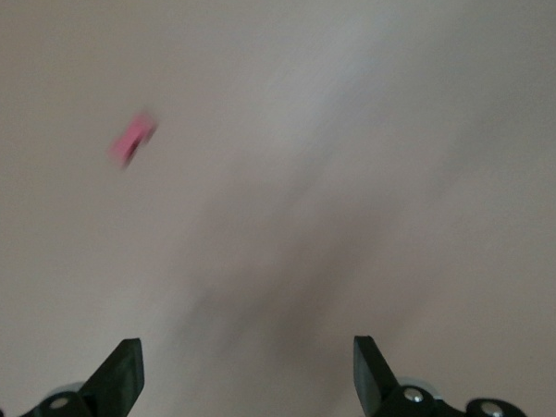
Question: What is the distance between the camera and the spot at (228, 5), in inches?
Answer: I'd say 9.5 in.

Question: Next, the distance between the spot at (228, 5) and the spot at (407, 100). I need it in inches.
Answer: Estimated: 5.4 in.

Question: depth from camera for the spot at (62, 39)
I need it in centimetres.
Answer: It's about 25.2 cm away.

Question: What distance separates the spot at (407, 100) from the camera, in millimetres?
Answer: Around 240 mm.

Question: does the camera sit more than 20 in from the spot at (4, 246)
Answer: no

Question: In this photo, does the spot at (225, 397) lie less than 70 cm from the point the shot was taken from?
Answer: yes

